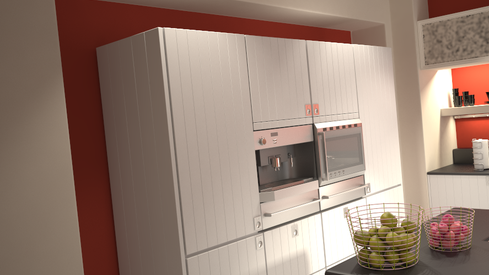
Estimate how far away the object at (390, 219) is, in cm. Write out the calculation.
Opposite edges: (380, 220), (397, 220)
True size: about 7.9 cm
Size in pixels = 397 - 380 = 17 px
Focal length: about 490 px
Depth = focal length * true size / size in pixels = 490 * 7.9 / 17 = 227.7 cm
